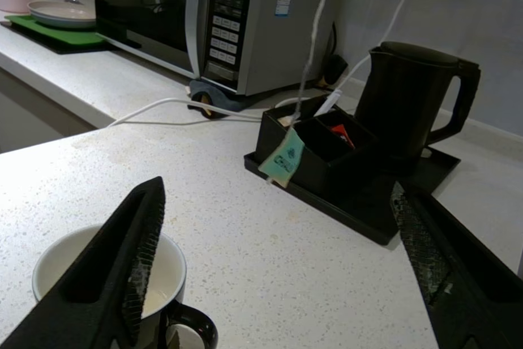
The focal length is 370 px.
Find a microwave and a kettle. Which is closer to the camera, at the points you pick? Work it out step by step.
Microwave: pixel (232, 43), depth ≈ 68.3 cm
Kettle: pixel (413, 72), depth ≈ 53.8 cm
Compare the depths: 53.8 < 68.3
Closer: kettle
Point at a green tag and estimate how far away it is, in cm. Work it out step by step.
Location: (279, 166)
Edges: (276, 149), (297, 167)
Apparent size = √((297 - 276)² + (167 - 149)²) = 28 px
True size ≈ 3.8 cm
Distance from the camera = focal length · true size / apparent size = 370 · 3.8 / 28 = 50.2 cm
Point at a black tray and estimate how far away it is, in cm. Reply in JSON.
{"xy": [358, 207], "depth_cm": 50.8}
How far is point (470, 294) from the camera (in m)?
0.09
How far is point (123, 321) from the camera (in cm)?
8.8
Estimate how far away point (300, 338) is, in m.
0.33
